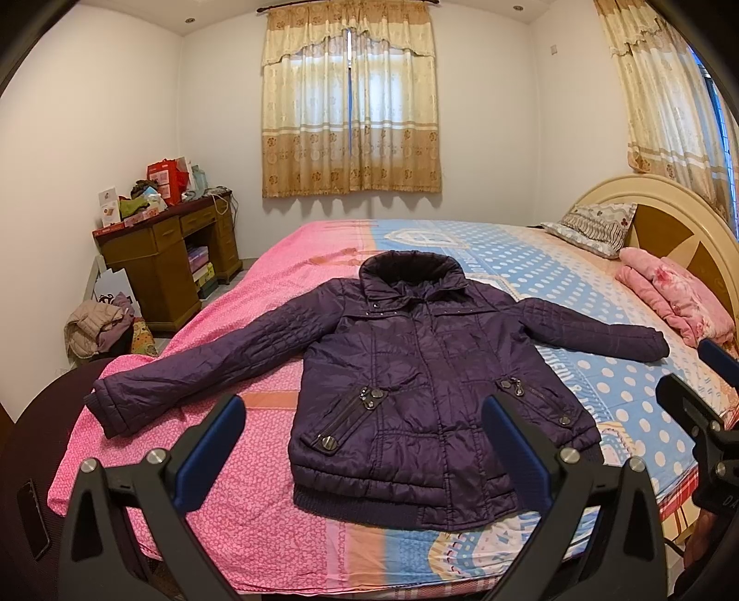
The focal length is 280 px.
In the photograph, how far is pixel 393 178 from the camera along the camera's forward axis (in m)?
2.033

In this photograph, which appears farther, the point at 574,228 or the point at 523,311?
the point at 574,228

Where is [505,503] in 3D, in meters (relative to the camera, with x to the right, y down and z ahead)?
(0.163, 0.214, 0.236)

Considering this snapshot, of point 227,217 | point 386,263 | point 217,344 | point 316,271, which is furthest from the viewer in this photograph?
point 227,217

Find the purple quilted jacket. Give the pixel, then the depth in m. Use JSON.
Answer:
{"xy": [406, 380], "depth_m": 0.380}

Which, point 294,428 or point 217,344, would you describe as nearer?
point 294,428

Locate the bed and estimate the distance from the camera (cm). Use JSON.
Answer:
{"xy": [258, 498], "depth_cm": 26.3}

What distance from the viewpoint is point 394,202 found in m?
2.173

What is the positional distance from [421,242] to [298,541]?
3.408ft

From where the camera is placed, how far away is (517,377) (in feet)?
1.228

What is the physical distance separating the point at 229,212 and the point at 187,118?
1089 millimetres

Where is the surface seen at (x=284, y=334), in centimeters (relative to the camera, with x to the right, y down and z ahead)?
(-12.8, 3.4, 46.5)

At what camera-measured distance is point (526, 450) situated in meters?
0.069

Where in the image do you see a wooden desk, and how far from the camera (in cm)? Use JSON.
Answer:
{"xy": [161, 263], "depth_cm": 133.5}

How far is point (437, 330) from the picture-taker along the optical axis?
512mm

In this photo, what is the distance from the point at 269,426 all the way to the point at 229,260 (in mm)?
2181

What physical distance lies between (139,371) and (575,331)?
0.779m

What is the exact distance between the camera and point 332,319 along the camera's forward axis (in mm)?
530

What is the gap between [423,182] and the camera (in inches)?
80.03

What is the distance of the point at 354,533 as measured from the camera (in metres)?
0.238
